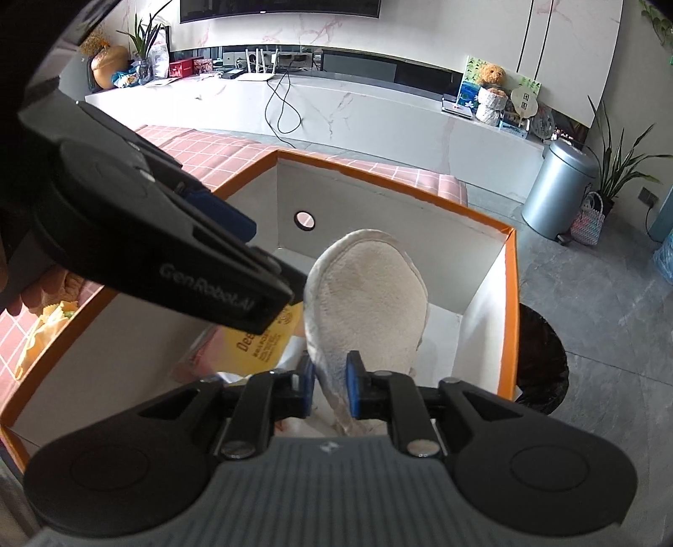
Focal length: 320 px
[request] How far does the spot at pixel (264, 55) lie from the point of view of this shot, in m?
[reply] 1.359 metres.
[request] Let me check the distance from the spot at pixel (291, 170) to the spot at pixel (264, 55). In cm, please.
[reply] 162.6 centimetres.
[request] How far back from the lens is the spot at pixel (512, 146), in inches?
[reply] 43.7 inches.
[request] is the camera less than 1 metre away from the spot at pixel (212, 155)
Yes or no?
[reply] Yes.
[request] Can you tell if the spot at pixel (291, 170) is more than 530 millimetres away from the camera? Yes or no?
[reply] No.
